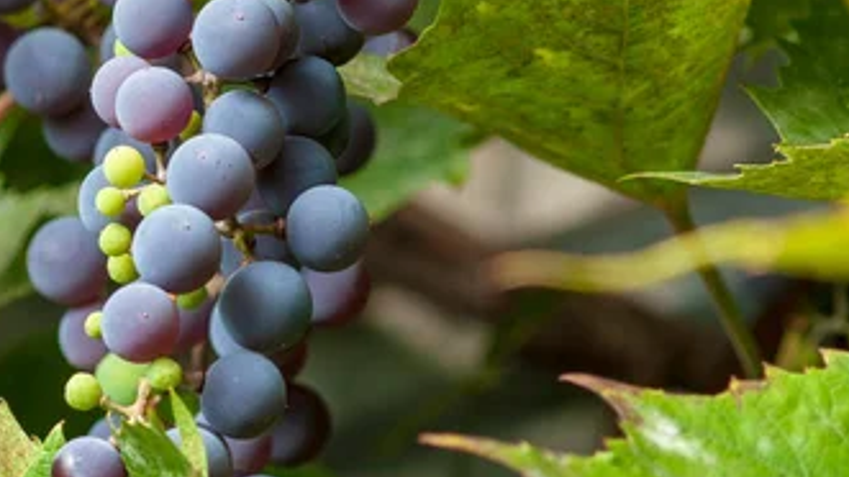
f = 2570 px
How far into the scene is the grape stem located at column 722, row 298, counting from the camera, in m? 0.431 metres
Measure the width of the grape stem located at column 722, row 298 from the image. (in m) 0.003 metres
